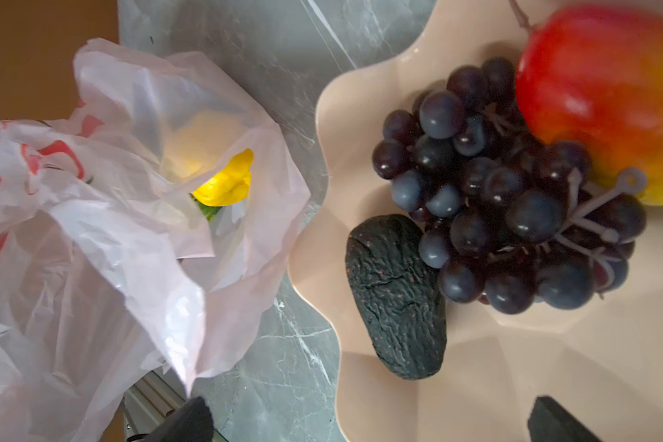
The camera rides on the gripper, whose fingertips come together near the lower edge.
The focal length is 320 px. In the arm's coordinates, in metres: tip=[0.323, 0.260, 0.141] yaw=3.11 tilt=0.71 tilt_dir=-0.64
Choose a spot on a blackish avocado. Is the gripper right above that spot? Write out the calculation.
Blackish avocado: pixel (392, 281)
Going straight down, the gripper lands at: (491, 310)
Offset right in the picture ≈ -0.035 m
Offset up in the picture ≈ 0.023 m
Picture right, in the arm's axes = (cos(yaw), sin(yaw)) = (cos(3.11), sin(3.11)) = (-1.000, 0.032)
Picture up, in the arm's axes = (-sin(yaw), cos(yaw)) = (-0.032, -1.000)
Move = offset right * picture right + offset up * picture up = -0.035 * (-1.000, 0.032) + 0.023 * (-0.032, -1.000) = (0.034, -0.024) m
Target = tip + move = (0.323, 0.260) + (0.034, -0.024) = (0.357, 0.236) m
Length of the move = sqrt(0.034^2 + (-0.024)^2) = 0.042 m
Lined up (within 0.02 m)? 0.042 >= 0.02, so no
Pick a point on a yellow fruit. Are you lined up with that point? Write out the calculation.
Yellow fruit: pixel (227, 188)
Going straight down, the gripper lands at: (491, 310)
Offset right in the picture ≈ -0.215 m
Offset up in the picture ≈ 0.073 m
Picture right, in the arm's axes = (cos(yaw), sin(yaw)) = (cos(3.11), sin(3.11)) = (-1.000, 0.032)
Picture up, in the arm's axes = (-sin(yaw), cos(yaw)) = (-0.032, -1.000)
Move = offset right * picture right + offset up * picture up = -0.215 * (-1.000, 0.032) + 0.073 * (-0.032, -1.000) = (0.213, -0.080) m
Target = tip + move = (0.323, 0.260) + (0.213, -0.080) = (0.536, 0.180) m
Length of the move = sqrt(0.213^2 + (-0.080)^2) = 0.228 m
Lined up (within 0.02 m)? 0.228 >= 0.02, so no
